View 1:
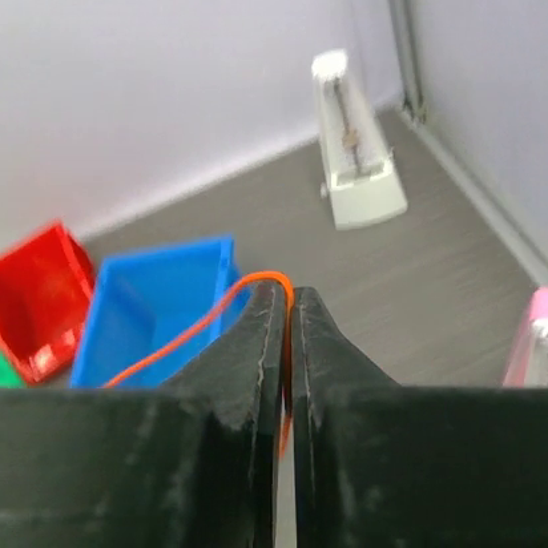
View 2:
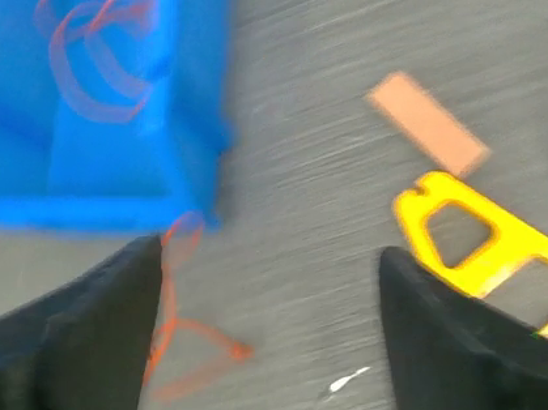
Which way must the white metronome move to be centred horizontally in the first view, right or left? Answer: Left.
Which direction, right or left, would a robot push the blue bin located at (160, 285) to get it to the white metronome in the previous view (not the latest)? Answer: Right.
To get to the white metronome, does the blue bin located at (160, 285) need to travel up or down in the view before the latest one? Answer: Up.
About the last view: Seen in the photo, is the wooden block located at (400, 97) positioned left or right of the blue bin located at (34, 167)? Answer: Right.
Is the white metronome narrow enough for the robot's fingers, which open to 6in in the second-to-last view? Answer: Yes.
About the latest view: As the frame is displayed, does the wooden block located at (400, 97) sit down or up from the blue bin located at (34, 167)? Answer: Up.
